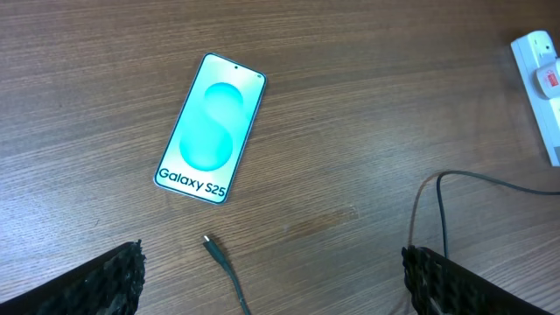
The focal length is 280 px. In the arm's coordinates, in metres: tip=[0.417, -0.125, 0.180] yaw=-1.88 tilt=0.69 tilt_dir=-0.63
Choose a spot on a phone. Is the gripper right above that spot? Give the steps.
Phone: pixel (199, 163)
Spot straight below the gripper: (228, 229)
Error right in the image ≈ -0.032 m
Error up in the image ≈ 0.062 m
Image right, in the arm's axes = (cos(yaw), sin(yaw)) = (cos(-1.88), sin(-1.88)) = (-0.304, -0.953)
Image up, in the arm's axes = (-sin(yaw), cos(yaw)) = (0.953, -0.304)
Move = error right · image right + error up · image up = -0.032 · (-0.304, -0.953) + 0.062 · (0.953, -0.304) = (0.069, 0.012) m
Goal = tip + move = (0.417, -0.125) + (0.069, 0.012) = (0.486, -0.113) m
Distance to move = √(0.069² + 0.012²) = 0.070 m
Lined up (within 0.02 m)? 0.070 ≥ 0.02, so no
